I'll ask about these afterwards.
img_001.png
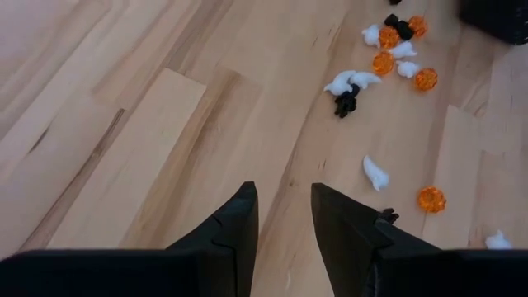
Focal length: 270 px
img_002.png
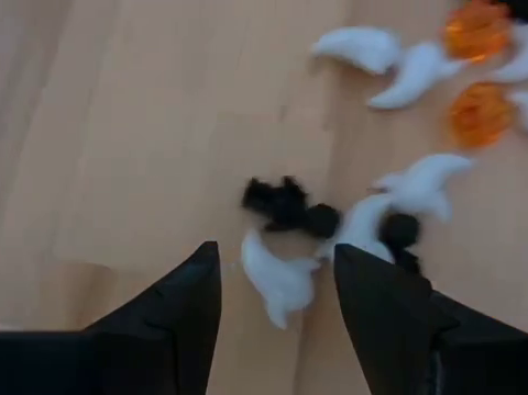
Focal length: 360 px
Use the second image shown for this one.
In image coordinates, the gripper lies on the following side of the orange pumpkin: left.
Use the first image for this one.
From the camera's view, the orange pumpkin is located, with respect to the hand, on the right.
